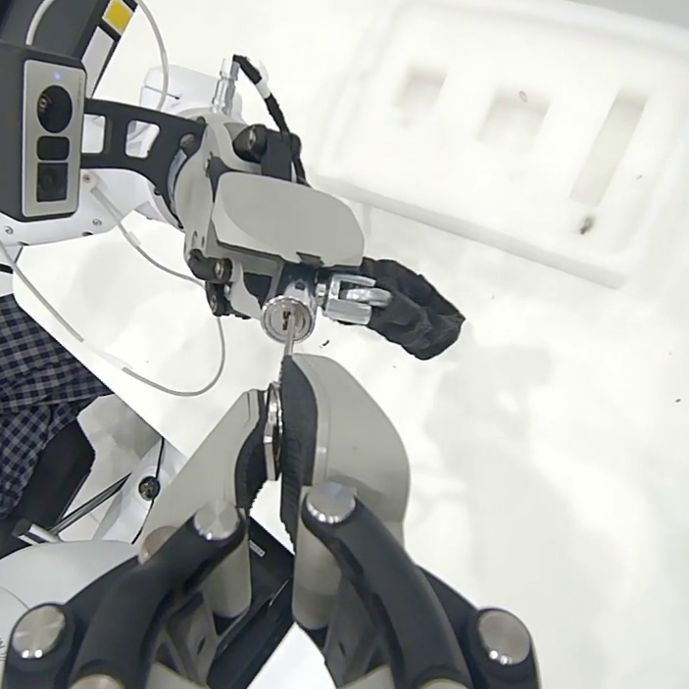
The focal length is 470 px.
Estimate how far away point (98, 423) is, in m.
1.32
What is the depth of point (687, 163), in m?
0.38
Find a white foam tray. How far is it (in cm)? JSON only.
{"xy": [669, 85], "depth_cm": 36.0}
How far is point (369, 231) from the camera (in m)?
0.49
